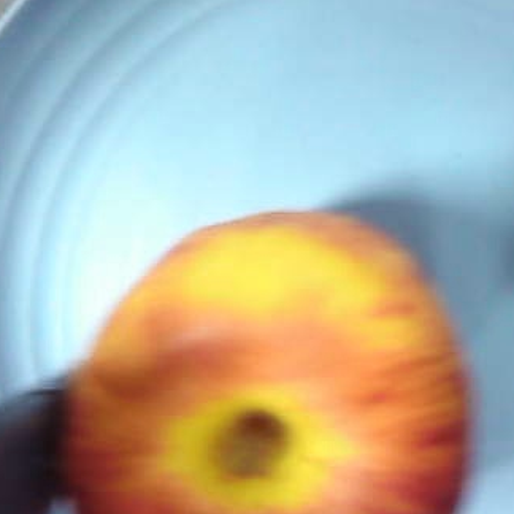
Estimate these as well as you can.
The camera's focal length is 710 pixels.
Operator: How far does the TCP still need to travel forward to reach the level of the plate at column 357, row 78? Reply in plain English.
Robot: 5 centimeters from the fingertips.
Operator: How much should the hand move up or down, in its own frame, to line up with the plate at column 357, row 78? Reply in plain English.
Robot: 5 centimeters up.
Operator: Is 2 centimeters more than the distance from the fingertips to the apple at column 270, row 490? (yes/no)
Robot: no
